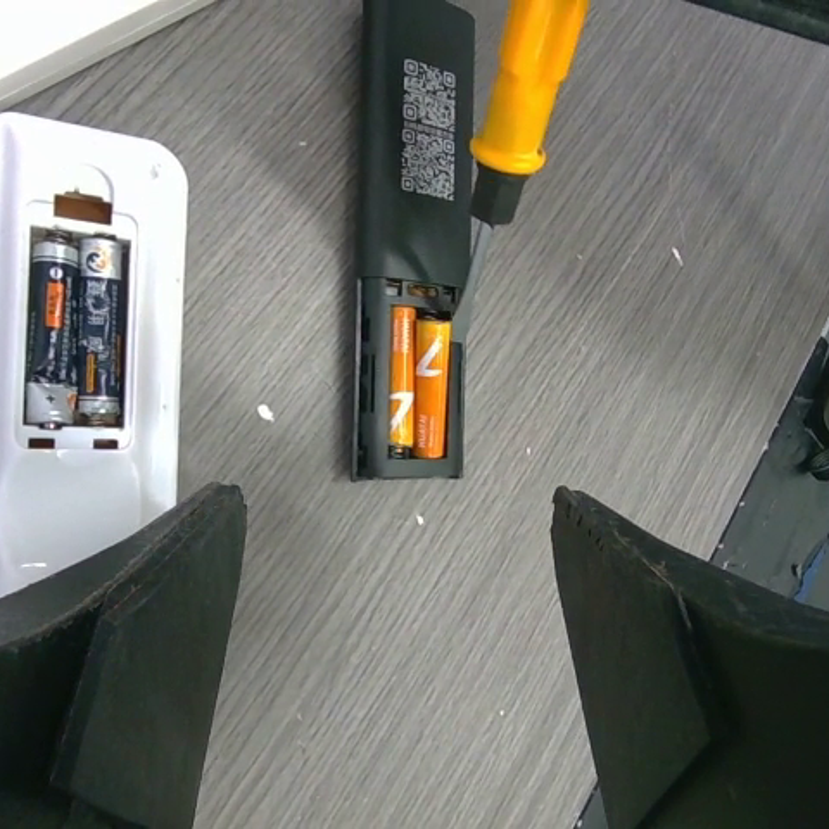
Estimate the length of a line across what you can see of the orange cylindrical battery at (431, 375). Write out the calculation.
Real size ≈ 4.2 cm
Edge pixels: (429, 458), (434, 320)
Size in the image = √((434 - 429)² + (458 - 320)²) = 138 px
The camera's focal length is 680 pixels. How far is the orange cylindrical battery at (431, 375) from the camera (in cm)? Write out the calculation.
Distance = focal length · real size / size in the image = 680 · 4.2 / 138 = 20.7 cm
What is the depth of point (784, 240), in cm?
31.7
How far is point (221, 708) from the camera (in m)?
0.192
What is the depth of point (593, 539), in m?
0.116
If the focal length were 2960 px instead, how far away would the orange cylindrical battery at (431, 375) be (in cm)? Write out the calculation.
Distance = focal length · real size / size in the image = 2960 · 4.2 / 138 = 90.1 cm
